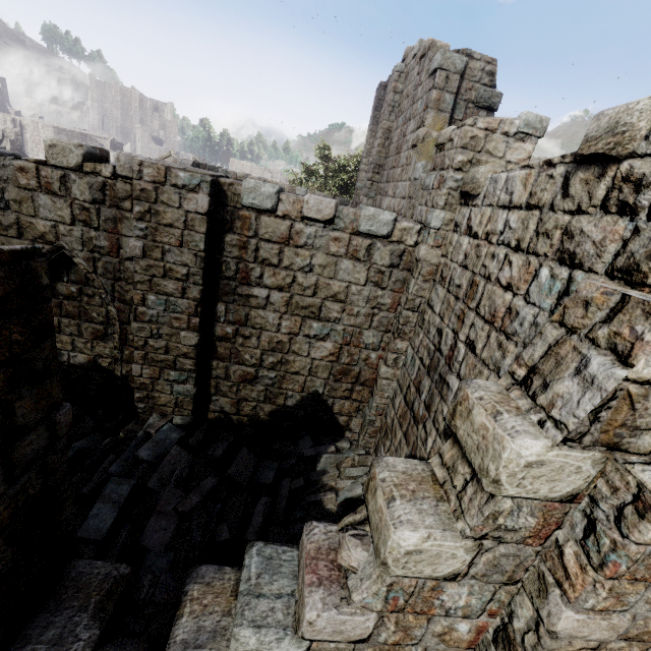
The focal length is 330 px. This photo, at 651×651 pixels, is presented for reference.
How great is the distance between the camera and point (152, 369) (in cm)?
699

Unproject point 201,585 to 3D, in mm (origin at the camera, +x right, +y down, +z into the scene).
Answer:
(-1258, 2646, 3314)

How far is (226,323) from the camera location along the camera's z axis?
7.00 m

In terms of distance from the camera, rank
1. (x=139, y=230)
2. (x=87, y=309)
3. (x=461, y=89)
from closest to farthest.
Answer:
1. (x=139, y=230)
2. (x=87, y=309)
3. (x=461, y=89)

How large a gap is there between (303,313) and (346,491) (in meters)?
3.99

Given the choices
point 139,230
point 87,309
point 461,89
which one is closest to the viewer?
point 139,230

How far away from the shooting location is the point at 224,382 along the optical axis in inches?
298

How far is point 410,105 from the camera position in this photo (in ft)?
36.3

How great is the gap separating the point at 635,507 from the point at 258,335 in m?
6.22

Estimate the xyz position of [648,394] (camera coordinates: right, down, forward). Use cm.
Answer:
(186, 40, 188)

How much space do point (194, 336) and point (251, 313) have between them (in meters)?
1.23

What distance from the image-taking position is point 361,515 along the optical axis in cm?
317

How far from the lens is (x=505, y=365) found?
377 cm

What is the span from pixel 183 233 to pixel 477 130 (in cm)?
536

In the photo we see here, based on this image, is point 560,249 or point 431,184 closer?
point 560,249

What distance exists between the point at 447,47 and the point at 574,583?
13.4 meters

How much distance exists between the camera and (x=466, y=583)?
2.54m

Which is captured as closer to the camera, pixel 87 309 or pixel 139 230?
pixel 139 230

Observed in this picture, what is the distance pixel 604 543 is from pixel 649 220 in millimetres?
2307

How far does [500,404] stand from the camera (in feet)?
7.73

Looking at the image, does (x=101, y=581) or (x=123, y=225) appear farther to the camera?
(x=123, y=225)

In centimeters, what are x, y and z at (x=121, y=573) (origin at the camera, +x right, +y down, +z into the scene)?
(-211, 257, 338)

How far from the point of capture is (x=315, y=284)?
6715 millimetres
